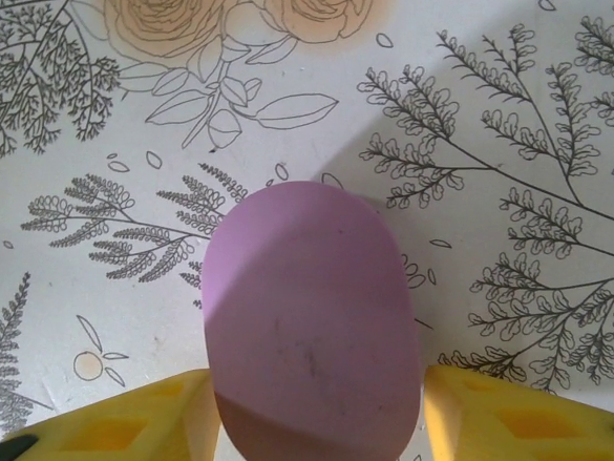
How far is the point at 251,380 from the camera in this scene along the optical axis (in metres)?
0.083

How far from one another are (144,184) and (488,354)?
0.315ft

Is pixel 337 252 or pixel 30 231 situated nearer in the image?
pixel 337 252

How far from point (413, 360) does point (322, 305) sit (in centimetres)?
2.1

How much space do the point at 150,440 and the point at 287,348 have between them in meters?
0.029

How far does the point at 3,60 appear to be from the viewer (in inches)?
4.60

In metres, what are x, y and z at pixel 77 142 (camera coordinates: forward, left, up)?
(0.113, 0.063, 0.024)

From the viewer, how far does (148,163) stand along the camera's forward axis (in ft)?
0.358

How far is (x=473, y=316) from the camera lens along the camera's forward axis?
9.5 cm

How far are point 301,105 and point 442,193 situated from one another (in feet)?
0.133

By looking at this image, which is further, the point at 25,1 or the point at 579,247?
the point at 25,1

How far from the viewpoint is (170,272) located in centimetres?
10.8

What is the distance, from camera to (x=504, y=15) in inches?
3.72

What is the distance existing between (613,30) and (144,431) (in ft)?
0.414

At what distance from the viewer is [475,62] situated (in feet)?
0.313

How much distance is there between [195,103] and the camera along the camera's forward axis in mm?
107

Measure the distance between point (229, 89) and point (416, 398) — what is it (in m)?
0.085

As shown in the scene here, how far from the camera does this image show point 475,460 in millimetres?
65

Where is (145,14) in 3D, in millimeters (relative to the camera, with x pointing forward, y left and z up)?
(110, 43, 58)

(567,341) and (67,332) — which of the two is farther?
(67,332)

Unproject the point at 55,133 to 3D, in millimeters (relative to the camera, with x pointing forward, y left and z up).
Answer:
(114, 69, 27)
